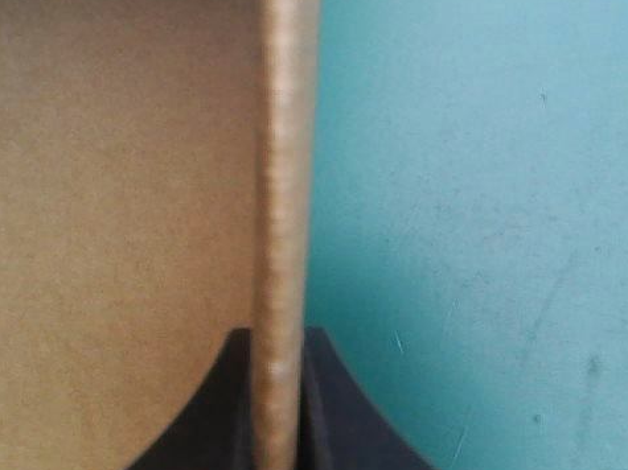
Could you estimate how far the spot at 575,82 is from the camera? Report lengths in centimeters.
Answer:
37.2
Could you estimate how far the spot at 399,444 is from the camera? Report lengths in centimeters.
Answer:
8.2
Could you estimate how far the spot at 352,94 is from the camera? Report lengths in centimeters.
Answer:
40.0
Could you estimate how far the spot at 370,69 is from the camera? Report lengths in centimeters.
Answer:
40.0
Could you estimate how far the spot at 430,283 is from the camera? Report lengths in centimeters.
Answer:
36.7
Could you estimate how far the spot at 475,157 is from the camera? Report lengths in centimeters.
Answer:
37.5
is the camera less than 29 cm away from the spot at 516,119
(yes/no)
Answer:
No
